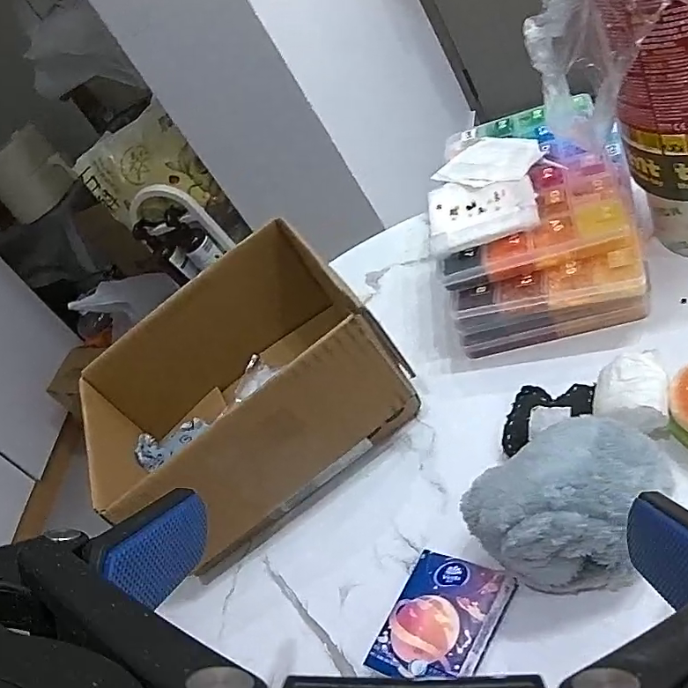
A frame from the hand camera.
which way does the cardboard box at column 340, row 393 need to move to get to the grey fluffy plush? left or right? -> right
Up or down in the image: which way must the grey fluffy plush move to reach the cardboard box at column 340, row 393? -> up
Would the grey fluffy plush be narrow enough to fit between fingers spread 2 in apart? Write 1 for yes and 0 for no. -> 0
